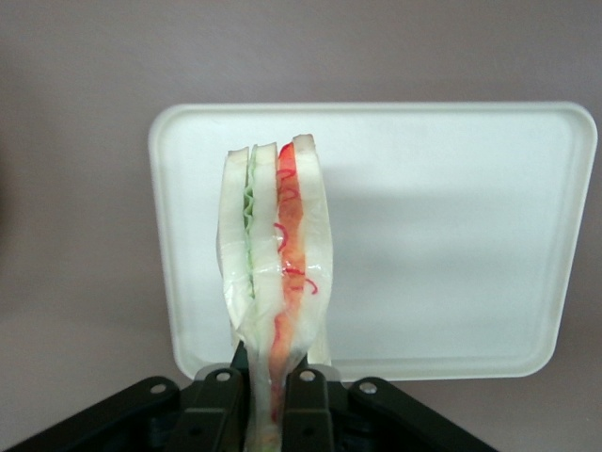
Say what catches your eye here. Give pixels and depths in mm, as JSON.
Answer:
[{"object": "tray", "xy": [451, 234], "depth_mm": 337}, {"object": "sandwich", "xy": [276, 255], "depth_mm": 152}]

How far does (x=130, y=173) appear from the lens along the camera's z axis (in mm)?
318

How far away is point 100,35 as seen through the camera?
0.948 ft

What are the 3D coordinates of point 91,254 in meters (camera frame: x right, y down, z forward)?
(-0.197, 0.022, 0.337)

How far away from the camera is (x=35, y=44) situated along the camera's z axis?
29.0cm

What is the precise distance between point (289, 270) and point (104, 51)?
265mm

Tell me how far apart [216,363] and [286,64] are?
28.6 cm

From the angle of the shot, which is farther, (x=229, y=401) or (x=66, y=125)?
(x=66, y=125)

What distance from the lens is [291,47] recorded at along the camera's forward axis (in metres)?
0.294

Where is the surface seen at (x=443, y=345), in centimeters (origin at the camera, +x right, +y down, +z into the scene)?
(14.2, 11.6, 36.9)

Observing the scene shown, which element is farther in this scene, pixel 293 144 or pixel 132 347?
pixel 132 347

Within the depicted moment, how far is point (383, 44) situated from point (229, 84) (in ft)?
0.427

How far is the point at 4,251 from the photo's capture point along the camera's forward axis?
33.4 cm

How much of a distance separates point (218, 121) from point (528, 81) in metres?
0.262

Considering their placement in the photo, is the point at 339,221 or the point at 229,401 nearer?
the point at 229,401

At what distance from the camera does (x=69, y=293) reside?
13.63 inches

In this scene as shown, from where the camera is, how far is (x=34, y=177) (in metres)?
0.317

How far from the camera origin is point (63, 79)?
297 mm
